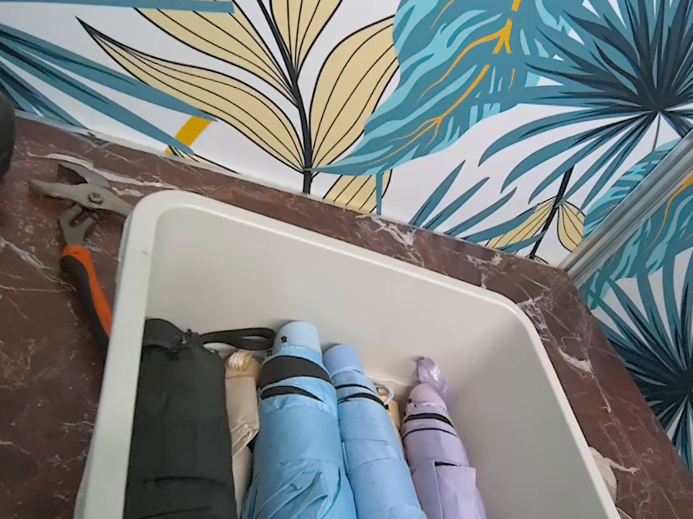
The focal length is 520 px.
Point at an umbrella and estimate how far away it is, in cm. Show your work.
Position in the image: (298, 502)
Edge pixels: (253, 469), (344, 463)
Size in the image = sqrt((344 - 253)^2 + (469 - 463)^2) = 91 px
Actual size ≈ 5.1 cm
Depth = focal length * actual size / size in the image = 520 * 5.1 / 91 = 29.1 cm
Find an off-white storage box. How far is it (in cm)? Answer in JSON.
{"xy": [221, 267], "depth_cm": 31.5}
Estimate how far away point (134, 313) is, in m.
0.22
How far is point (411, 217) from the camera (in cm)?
74.7
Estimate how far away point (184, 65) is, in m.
0.50
